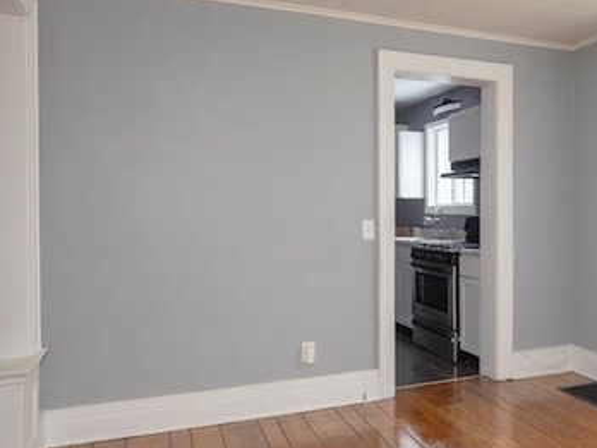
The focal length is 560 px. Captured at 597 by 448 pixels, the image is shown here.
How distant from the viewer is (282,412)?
11.5 feet

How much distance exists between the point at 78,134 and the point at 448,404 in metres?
2.71

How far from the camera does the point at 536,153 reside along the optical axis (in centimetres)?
392

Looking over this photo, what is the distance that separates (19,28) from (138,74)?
1.98 feet

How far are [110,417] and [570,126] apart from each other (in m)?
3.62

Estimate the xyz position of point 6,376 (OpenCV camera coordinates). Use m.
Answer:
(-1.20, 0.63, 2.67)

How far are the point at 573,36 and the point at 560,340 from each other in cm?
230

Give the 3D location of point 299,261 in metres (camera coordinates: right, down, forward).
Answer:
(0.02, 0.23, 3.53)

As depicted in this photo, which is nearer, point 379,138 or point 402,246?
point 379,138

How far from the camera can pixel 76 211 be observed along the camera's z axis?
3245 millimetres

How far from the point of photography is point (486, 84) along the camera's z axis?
12.7 feet

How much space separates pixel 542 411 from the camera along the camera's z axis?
3.34 m

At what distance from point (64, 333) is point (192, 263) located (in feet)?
2.36

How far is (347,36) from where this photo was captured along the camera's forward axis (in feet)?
11.6

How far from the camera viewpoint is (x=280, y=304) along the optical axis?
3.52m

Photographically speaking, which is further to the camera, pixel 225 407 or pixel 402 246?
pixel 402 246

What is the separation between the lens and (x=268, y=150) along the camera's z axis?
3.46 meters

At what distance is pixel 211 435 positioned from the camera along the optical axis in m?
3.31

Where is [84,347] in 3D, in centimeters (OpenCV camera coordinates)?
(-110, 64, 329)

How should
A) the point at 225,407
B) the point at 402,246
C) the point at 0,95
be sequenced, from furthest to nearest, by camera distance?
the point at 402,246 → the point at 225,407 → the point at 0,95

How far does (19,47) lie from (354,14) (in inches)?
72.7

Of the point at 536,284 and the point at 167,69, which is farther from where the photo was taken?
the point at 536,284

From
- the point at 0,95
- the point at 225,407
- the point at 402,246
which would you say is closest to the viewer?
the point at 0,95
